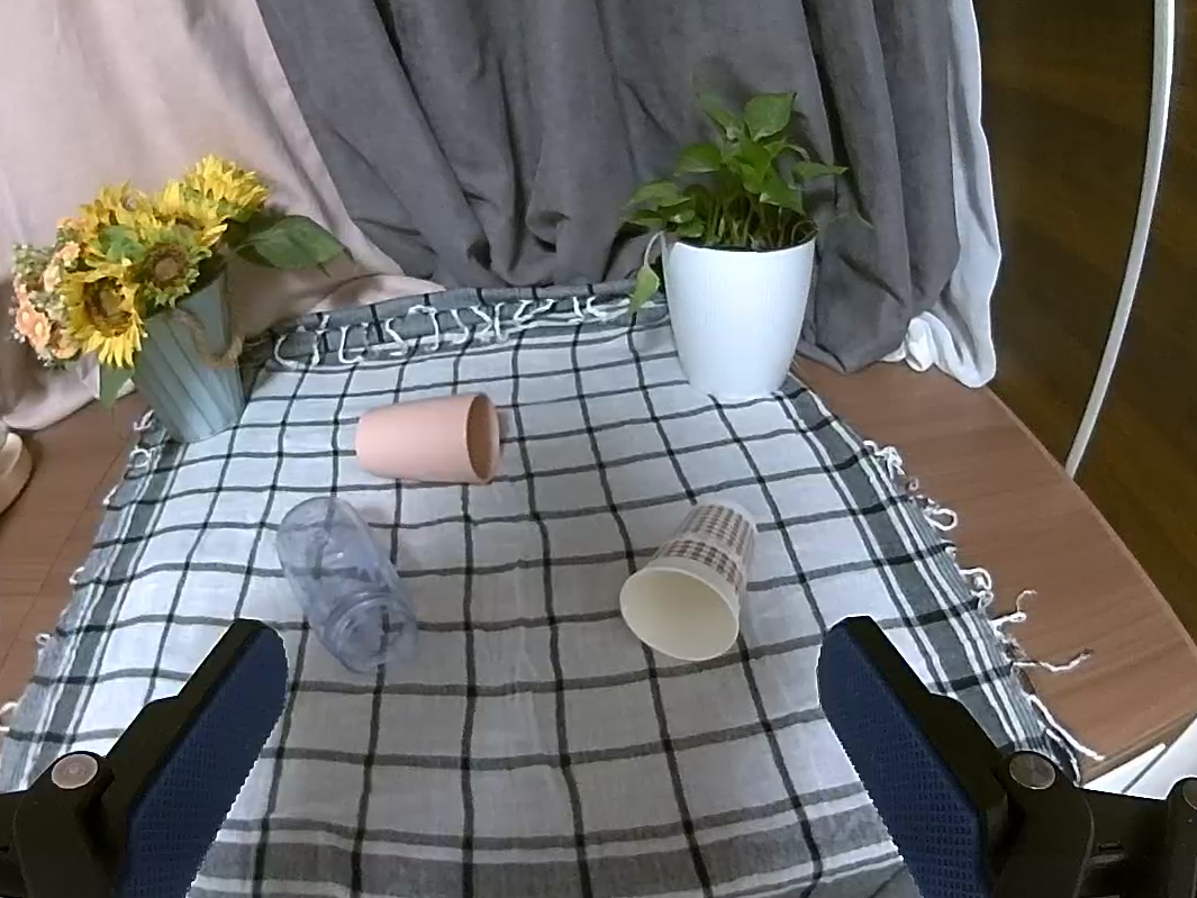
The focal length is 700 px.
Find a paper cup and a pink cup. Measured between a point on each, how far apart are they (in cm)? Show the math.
Paper cup: pixel (691, 596), depth ≈ 38.9 cm
Pink cup: pixel (427, 438), depth ≈ 54.0 cm
Difference in the image plane ≈ 20.0 cm
Depth difference = 54.0 − 38.9 = 15.1 cm
Distance = √(difference in the image plane² + depth difference²) = √(20.0² + 15.1²) = 25.1 cm
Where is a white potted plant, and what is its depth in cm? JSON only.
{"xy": [740, 296], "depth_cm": 55.9}
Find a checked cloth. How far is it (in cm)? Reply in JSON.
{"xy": [543, 762], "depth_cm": 36.1}
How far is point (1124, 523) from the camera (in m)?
0.422
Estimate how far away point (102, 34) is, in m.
0.526
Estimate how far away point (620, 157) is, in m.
0.663
